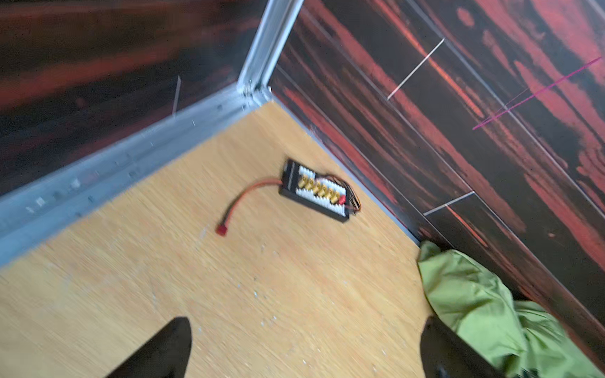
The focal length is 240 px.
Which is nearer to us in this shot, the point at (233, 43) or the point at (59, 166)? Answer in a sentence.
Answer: The point at (59, 166) is nearer.
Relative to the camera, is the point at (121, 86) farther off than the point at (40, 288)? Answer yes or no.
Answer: yes
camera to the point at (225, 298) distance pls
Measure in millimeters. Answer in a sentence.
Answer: Its depth is about 291 mm.
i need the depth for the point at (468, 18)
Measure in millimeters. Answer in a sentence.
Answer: That's 319 mm.
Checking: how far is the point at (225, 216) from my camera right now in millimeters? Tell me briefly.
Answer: About 340 mm.
